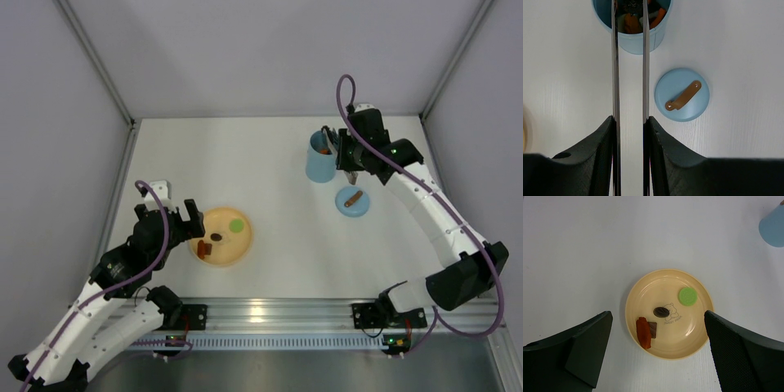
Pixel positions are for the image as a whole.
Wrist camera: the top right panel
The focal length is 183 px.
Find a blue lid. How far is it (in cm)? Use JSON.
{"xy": [683, 94], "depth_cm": 34.9}
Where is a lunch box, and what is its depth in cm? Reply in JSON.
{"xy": [631, 43], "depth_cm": 27.0}
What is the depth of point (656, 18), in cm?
31.6
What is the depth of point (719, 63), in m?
0.370
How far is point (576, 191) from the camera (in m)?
0.053
